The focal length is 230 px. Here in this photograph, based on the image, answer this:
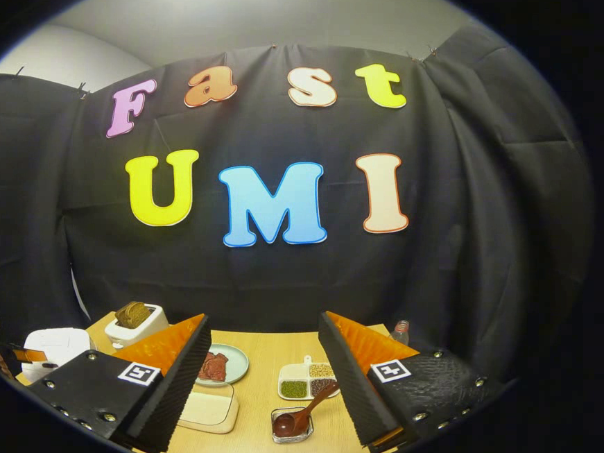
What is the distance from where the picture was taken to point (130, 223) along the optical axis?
2.187 feet

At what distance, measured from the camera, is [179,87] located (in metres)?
0.634

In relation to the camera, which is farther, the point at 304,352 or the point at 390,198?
the point at 390,198

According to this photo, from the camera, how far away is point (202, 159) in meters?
0.677

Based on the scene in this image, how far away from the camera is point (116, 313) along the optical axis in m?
0.410

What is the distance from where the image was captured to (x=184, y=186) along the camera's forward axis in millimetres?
678

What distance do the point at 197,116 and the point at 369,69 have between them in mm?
770

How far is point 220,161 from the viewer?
684 mm

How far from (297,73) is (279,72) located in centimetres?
7.1

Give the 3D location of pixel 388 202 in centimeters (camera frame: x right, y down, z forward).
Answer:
(30.5, -9.3, 73.2)

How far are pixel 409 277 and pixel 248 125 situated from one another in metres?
0.850

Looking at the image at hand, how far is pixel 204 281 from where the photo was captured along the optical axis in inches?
28.10

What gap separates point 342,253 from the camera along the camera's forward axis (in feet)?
2.414

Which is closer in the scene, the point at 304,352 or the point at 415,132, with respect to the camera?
the point at 304,352

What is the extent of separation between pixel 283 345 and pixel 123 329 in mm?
493

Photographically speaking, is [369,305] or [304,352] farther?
[369,305]

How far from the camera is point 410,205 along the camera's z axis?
741mm

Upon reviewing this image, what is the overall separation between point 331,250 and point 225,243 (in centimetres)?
35.3

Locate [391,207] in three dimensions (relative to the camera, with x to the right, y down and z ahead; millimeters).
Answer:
(316, -74, 734)

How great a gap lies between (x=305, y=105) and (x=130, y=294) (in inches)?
43.62

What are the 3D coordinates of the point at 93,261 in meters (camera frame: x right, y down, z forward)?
(-0.852, 0.178, 0.606)
